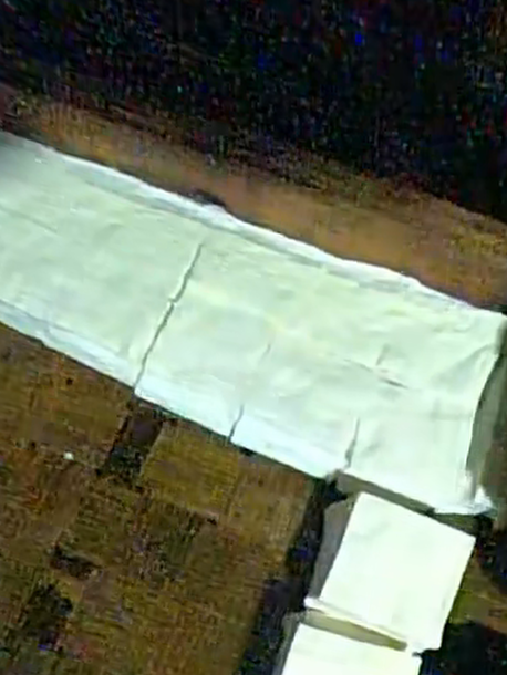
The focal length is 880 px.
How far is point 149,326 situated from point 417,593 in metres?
0.181

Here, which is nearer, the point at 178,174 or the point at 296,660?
the point at 296,660

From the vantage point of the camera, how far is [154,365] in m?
0.427

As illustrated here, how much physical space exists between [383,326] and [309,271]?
0.047 m

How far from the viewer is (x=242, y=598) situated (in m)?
0.386

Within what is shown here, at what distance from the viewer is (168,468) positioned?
0.416 m

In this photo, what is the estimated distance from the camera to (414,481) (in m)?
0.400

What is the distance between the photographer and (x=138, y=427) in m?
0.425

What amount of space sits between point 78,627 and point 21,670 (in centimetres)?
2.9

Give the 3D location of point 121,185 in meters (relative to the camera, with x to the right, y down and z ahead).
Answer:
(-0.069, -0.078, 0.474)

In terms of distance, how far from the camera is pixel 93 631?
0.379 meters

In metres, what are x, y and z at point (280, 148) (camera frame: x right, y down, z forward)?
(0.013, -0.088, 0.430)

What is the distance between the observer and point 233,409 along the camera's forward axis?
1.362 feet

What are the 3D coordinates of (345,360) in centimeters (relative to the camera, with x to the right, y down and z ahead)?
(4.5, 1.2, 42.6)

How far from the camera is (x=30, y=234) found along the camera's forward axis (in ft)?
1.507

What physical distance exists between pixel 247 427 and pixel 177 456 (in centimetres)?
3.7

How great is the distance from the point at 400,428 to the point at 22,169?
243 mm

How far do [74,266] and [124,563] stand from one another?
15.2 cm

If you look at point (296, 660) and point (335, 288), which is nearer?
point (296, 660)

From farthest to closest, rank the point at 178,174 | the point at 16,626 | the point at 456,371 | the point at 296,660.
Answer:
1. the point at 178,174
2. the point at 456,371
3. the point at 16,626
4. the point at 296,660

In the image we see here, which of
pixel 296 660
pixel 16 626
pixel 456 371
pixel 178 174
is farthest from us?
pixel 178 174

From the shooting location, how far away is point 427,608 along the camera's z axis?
35.1 cm

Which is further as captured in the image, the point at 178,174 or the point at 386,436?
the point at 178,174
